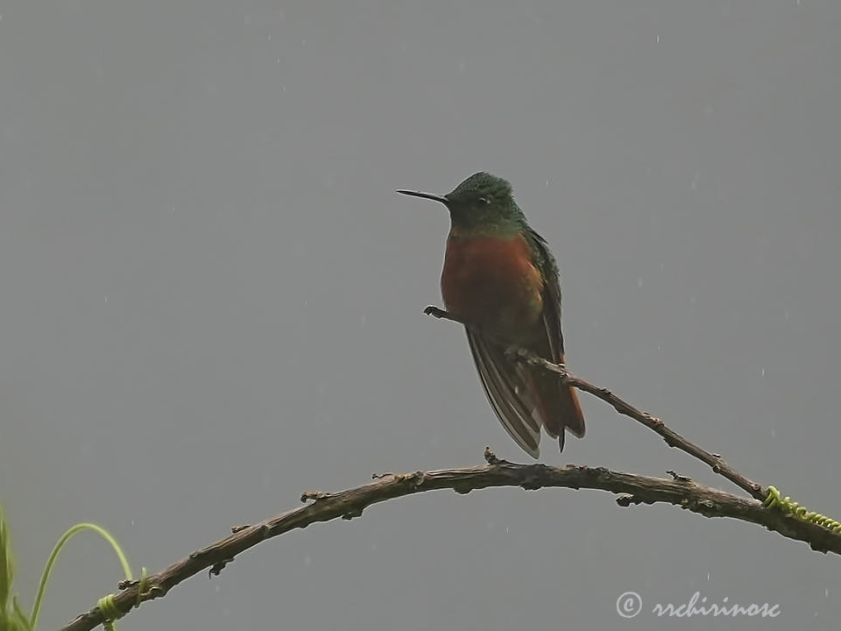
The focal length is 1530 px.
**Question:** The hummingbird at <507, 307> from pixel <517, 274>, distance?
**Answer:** I get 11 mm.

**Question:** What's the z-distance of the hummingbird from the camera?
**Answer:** That's 486 mm.

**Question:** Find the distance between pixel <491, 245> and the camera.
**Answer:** Estimated at 490 mm.

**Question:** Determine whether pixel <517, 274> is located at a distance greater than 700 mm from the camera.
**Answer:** No.

